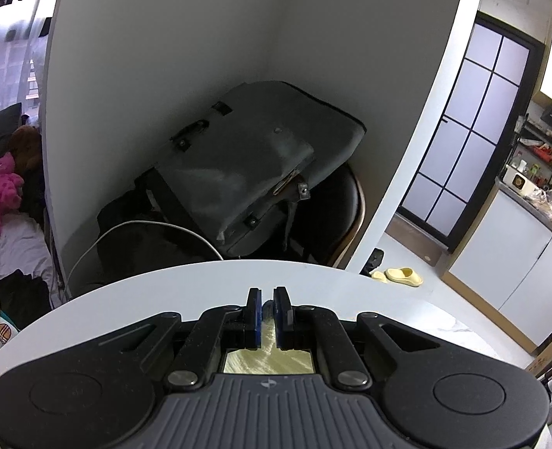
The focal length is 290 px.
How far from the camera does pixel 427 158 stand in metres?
2.077

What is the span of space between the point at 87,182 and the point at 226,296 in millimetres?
568

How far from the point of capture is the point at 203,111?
716 millimetres

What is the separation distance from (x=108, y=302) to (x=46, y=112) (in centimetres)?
50.9

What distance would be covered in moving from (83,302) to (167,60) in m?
0.592

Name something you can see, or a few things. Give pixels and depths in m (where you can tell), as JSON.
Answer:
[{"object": "grey bag", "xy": [257, 157], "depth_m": 0.562}, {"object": "yellow slipper", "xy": [404, 275], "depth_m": 1.608}, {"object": "white cable", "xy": [151, 222]}]

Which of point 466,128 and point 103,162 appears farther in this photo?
point 466,128

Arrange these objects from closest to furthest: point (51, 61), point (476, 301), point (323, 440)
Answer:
point (323, 440) < point (51, 61) < point (476, 301)

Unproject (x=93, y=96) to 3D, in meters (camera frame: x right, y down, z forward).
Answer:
(-0.389, -0.277, 0.483)

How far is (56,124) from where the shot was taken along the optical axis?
17.87 inches

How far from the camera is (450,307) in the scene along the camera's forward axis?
5.010 feet

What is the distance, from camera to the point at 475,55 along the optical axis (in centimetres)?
154.1

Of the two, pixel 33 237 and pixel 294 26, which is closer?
pixel 294 26

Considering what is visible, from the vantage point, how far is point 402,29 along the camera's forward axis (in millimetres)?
505

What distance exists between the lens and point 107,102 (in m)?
0.518

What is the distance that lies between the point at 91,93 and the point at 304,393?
661 millimetres

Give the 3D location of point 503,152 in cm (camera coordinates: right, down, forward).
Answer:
(169.0, -53.5, 159.9)

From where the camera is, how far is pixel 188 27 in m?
0.537
